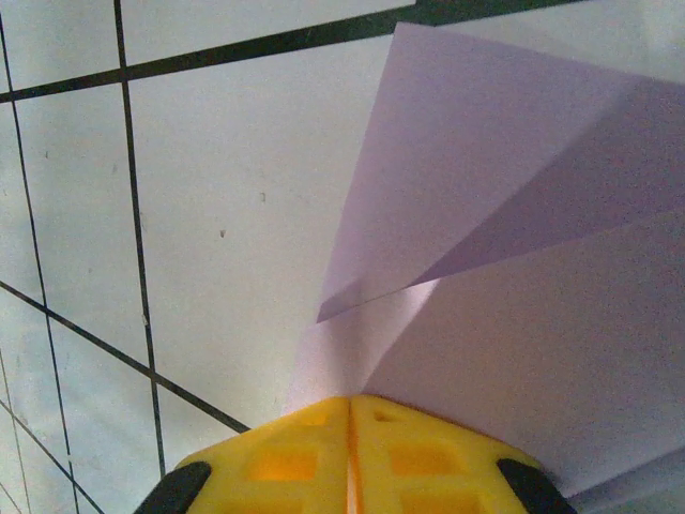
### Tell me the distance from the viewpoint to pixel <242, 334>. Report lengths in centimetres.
11.4 cm

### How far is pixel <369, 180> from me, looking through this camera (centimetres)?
8.0 cm

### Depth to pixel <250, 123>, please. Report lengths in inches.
3.8 in

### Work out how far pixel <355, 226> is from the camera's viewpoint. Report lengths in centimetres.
8.4 cm

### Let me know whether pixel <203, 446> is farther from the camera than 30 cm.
nope

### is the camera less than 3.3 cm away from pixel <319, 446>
nope

